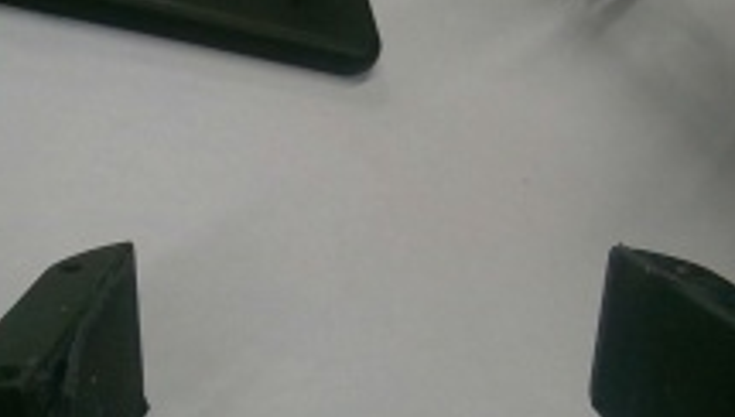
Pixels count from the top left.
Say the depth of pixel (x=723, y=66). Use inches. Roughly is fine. 16 in.
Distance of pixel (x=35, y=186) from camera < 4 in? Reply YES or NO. NO.
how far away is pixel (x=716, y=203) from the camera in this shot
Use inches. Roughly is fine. 13 in.
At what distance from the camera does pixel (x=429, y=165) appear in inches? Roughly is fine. 10 in.
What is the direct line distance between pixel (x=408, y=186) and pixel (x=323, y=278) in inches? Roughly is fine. 2 in.
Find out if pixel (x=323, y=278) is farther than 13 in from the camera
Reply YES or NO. NO.
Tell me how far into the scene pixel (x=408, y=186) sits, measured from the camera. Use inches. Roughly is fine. 9 in.
